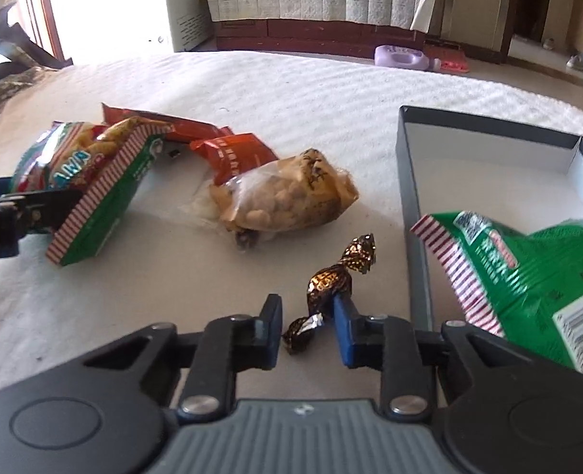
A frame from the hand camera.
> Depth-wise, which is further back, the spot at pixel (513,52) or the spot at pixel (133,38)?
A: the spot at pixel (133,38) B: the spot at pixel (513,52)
B
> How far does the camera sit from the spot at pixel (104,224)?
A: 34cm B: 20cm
B
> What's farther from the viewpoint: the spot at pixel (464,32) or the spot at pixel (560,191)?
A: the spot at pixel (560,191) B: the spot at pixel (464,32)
B
